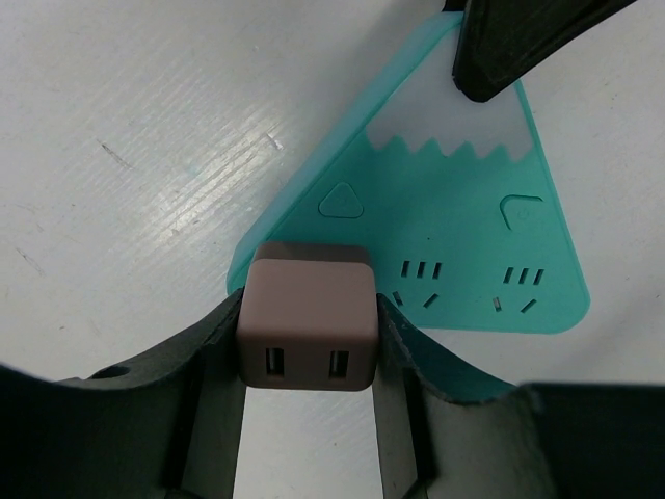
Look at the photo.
> Who is nearer to the camera, the mauve cube plug at pixel (307, 296) or the spot at (31, 70)?
The mauve cube plug at pixel (307, 296).
> Estimate how far from the lens the spot at (155, 125) is.
17.2 cm.
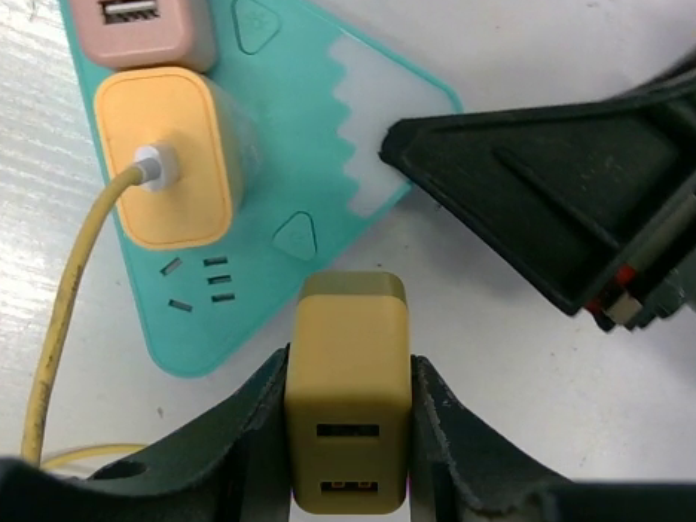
> Who is nearer to the camera, the spot at (64, 150) or the spot at (653, 229)?
The spot at (653, 229).
> Estimate how far from the lens the tabletop at pixel (576, 26) is.
25.2 cm.
